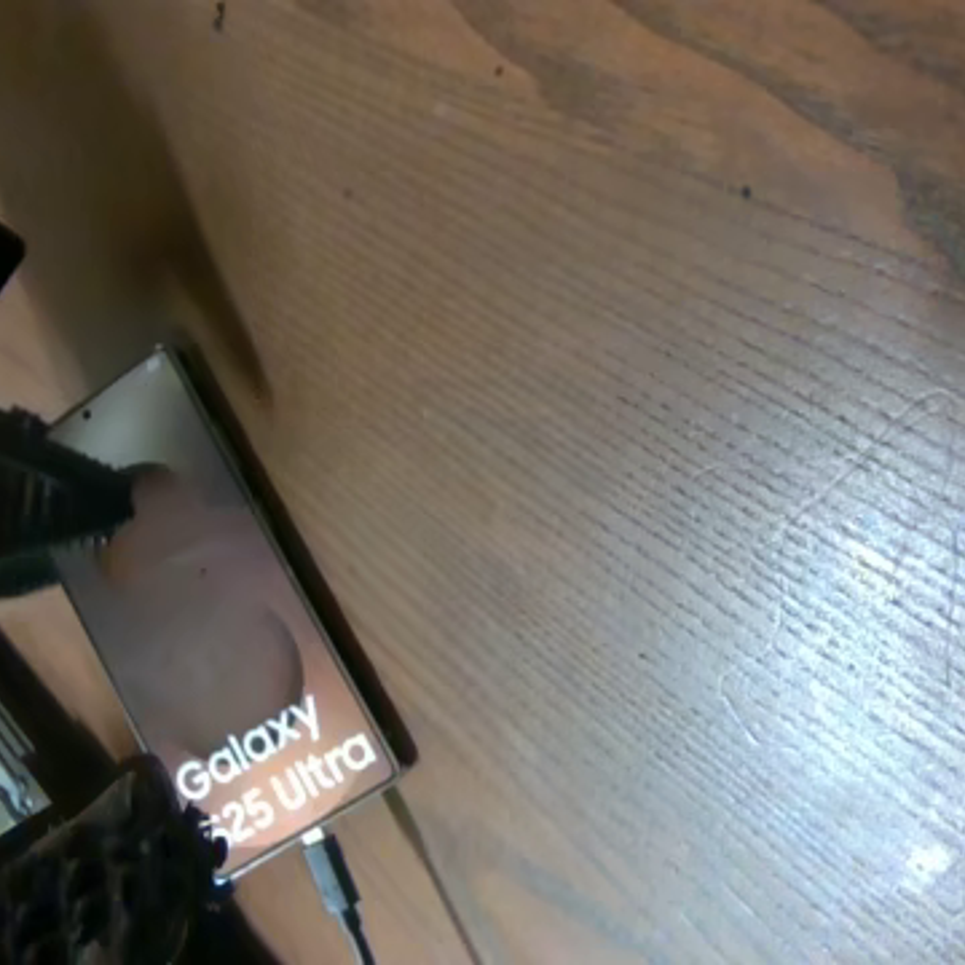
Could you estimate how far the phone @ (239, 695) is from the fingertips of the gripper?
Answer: 233 mm.
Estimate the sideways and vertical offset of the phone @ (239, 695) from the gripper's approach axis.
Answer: Left by 118 mm / down by 117 mm.
